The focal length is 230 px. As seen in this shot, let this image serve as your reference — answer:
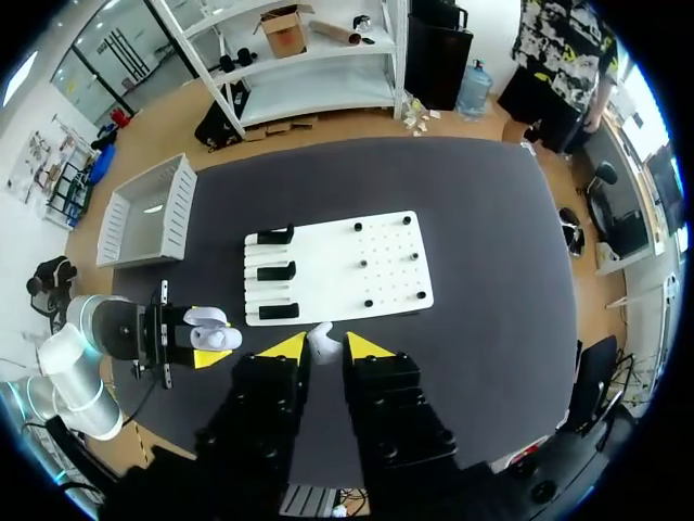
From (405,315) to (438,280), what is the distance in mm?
77

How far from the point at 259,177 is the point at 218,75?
1201 mm

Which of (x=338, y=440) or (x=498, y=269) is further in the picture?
(x=498, y=269)

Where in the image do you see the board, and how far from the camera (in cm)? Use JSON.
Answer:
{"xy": [369, 271], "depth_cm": 34.6}

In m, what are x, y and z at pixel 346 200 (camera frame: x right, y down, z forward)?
(0.022, -0.092, 0.391)

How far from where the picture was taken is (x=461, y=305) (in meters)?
0.32

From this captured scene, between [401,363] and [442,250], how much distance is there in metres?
0.31

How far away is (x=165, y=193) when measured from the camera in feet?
1.55

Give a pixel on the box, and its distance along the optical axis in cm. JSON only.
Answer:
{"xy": [146, 212], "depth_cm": 47.0}

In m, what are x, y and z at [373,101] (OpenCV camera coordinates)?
(0.258, -0.977, 1.227)

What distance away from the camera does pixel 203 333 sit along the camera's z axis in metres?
0.19

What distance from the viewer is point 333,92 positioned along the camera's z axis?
1.29 m

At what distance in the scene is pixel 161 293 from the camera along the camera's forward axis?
217 millimetres

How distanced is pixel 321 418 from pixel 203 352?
0.22 meters

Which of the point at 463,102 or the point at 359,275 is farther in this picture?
the point at 463,102

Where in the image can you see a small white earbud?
(320, 341)

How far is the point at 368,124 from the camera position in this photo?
4.418 ft

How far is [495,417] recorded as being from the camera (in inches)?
9.69

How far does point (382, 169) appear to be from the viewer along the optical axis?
40.0 cm

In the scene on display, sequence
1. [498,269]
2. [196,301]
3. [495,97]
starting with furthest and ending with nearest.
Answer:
1. [495,97]
2. [196,301]
3. [498,269]
